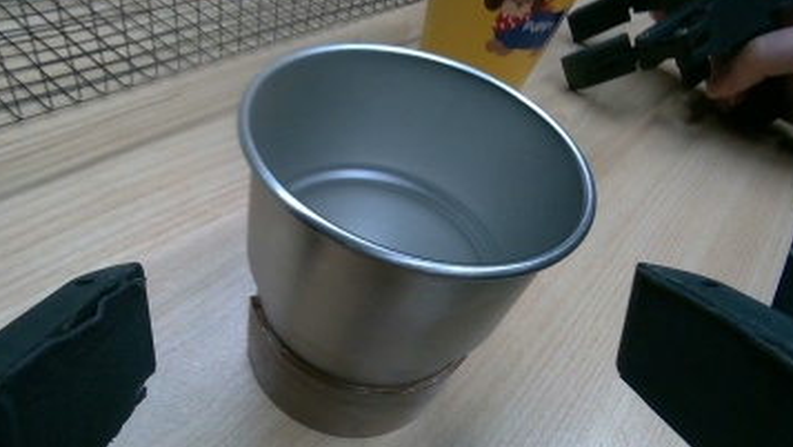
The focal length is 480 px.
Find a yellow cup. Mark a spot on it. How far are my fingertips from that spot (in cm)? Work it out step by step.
Where the fingertips would meet: pixel (378, 283), depth ≈ 11.4 cm
Yellow cup: pixel (492, 23), depth ≈ 22.7 cm
Forward = object depth − fingertip depth = 22.7 − 11.4 = 11.3 cm
Right of the fingertips ≈ 6.3 cm
Down from the fingertips ≈ -11.5 cm
Straight-line distance = √(forward² + right² + down²) = √(11.3² + 6.3² + (-11.5)²) = 17.3 cm
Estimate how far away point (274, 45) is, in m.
0.291
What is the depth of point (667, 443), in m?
0.162
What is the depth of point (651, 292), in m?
0.077
